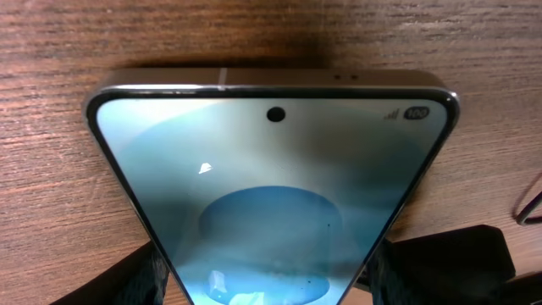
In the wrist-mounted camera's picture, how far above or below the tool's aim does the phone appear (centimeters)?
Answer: Viewed through the wrist-mounted camera, the phone is displaced vertically from the gripper's boresight by 4.5 cm up.
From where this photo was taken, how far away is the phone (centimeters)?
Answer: The estimated depth of the phone from the camera is 5.9 cm.
